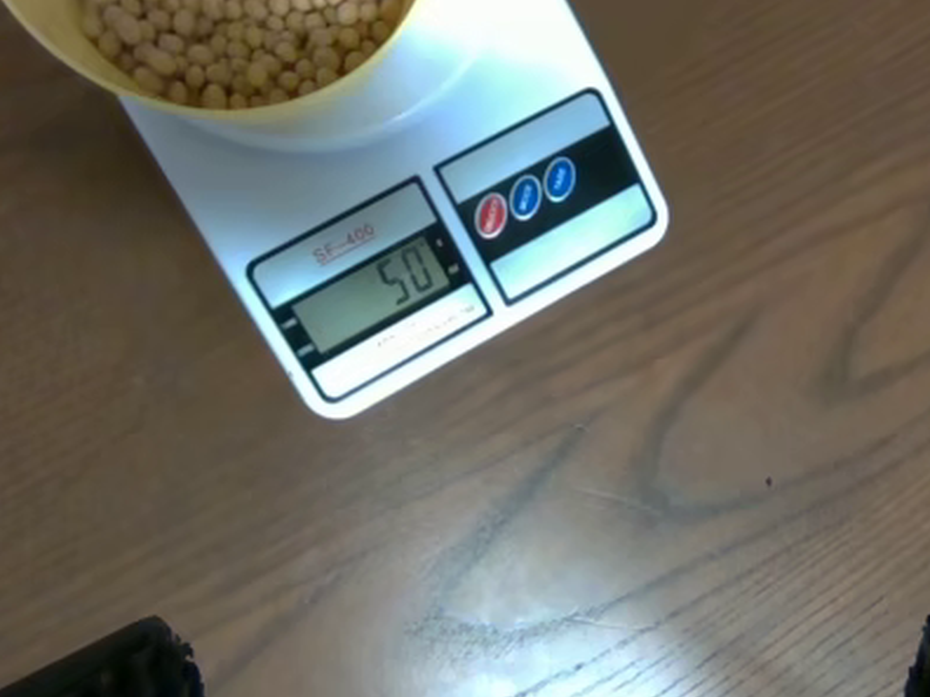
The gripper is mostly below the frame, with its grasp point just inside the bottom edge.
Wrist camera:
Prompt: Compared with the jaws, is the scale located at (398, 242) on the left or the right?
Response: Confirmed: left.

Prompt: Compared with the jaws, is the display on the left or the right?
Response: Confirmed: left.

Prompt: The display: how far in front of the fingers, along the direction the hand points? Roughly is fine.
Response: Still 189 mm.

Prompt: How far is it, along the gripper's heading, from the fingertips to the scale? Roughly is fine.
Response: 195 mm ahead.

